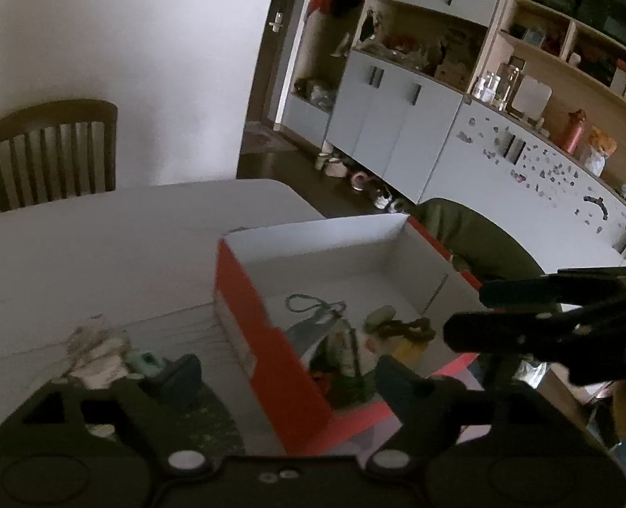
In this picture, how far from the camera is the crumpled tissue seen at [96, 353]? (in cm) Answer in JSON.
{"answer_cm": 26.4}
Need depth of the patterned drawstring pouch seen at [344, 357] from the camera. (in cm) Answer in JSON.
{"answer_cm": 30.9}
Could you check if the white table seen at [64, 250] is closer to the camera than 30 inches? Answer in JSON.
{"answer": true}
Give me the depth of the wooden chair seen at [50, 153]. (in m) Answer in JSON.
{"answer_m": 0.790}
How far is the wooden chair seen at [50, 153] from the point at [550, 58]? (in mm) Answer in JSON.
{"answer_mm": 2200}
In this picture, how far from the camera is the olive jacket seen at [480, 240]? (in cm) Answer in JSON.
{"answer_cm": 71.2}
